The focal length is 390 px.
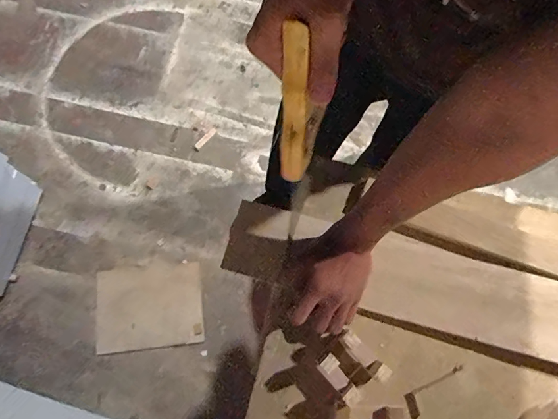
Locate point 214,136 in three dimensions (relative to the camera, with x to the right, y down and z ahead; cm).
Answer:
(-23.3, -26.4, 138.4)

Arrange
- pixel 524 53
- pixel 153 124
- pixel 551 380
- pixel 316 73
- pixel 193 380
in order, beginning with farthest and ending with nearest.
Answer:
pixel 153 124
pixel 193 380
pixel 551 380
pixel 316 73
pixel 524 53

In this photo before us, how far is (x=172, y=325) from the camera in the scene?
1202mm

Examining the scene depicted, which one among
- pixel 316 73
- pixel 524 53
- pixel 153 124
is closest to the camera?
pixel 524 53

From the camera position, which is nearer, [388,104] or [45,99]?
[388,104]

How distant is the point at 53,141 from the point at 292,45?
1365 millimetres

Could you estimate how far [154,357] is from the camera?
1.175m

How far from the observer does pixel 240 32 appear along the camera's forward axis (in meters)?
1.518

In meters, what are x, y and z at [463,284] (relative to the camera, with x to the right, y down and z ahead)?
(0.244, 0.100, 0.510)

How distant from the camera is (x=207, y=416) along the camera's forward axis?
1.091 metres

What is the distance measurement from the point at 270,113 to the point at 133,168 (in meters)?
0.527

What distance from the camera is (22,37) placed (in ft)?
4.870

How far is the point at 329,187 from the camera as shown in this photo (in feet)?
1.832

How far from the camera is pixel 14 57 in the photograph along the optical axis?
1467mm

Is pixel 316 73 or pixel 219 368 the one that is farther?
pixel 219 368

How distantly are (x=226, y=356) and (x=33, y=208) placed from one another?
0.798 metres

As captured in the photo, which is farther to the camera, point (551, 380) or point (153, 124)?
point (153, 124)

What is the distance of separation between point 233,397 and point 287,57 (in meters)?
1.062

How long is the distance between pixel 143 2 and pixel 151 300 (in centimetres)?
114.2

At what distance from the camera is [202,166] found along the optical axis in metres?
1.353

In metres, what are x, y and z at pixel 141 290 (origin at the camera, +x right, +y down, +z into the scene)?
(-0.442, 0.258, 1.235)

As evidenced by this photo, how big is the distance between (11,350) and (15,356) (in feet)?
0.080

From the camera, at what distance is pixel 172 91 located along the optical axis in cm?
142.6
